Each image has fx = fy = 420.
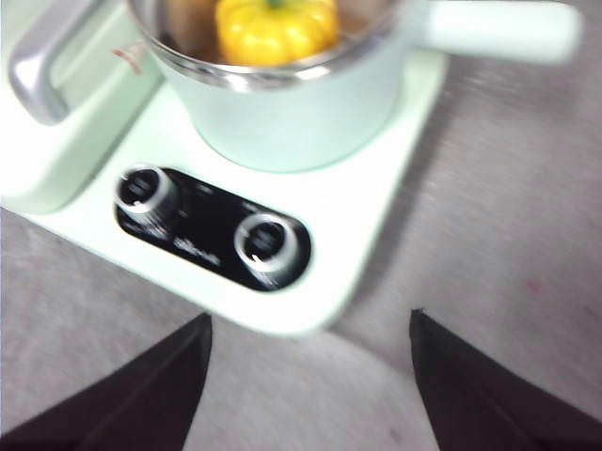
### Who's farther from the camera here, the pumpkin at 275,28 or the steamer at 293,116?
pumpkin

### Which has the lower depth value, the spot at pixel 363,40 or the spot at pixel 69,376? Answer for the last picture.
spot at pixel 363,40

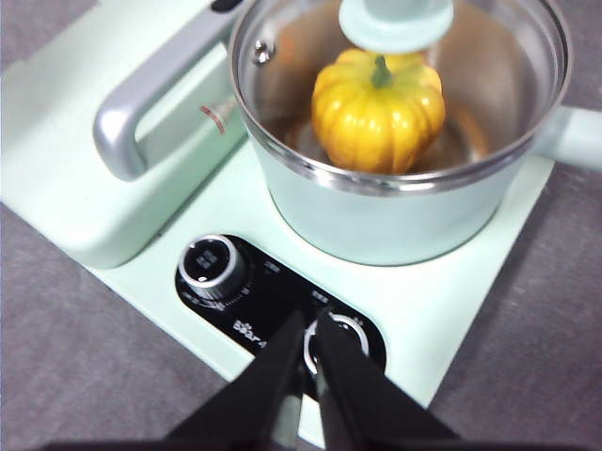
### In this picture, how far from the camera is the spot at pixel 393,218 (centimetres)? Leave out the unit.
19.5

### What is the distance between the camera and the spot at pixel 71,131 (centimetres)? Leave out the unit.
27.6

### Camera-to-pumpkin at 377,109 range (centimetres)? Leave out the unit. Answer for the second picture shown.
23.6

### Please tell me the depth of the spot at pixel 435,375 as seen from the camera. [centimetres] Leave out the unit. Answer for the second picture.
21.8

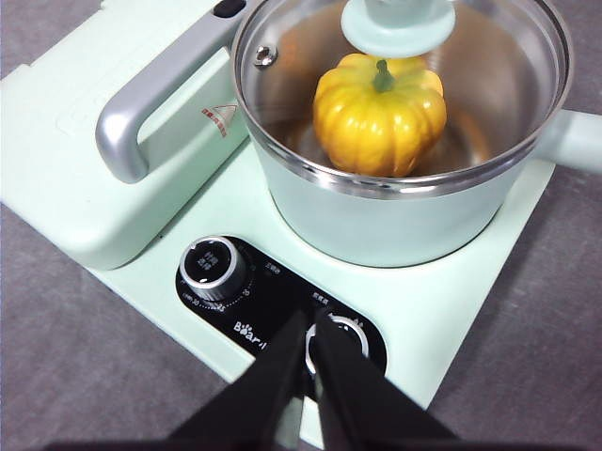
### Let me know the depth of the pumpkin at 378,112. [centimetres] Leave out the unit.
23.7

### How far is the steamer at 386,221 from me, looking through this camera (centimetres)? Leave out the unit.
19.7

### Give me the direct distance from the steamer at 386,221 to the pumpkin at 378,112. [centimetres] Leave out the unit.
7.3

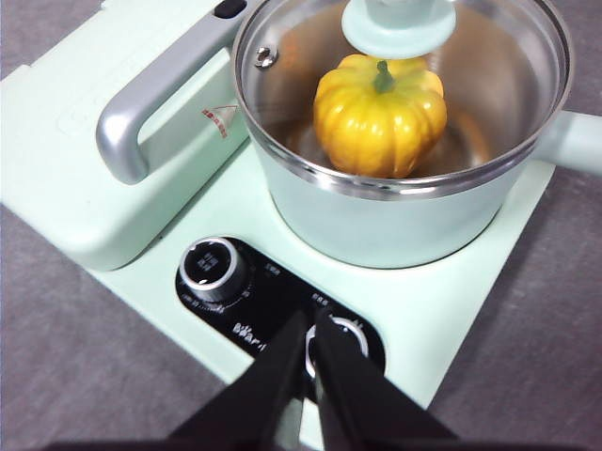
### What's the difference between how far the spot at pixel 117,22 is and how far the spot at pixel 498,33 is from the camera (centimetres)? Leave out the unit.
10.4

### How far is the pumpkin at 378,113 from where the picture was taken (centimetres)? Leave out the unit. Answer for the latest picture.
23.7

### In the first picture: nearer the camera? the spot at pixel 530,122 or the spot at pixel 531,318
spot at pixel 531,318

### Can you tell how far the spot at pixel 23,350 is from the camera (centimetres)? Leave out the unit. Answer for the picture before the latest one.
30.3

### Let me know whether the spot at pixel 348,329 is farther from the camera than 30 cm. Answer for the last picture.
No.

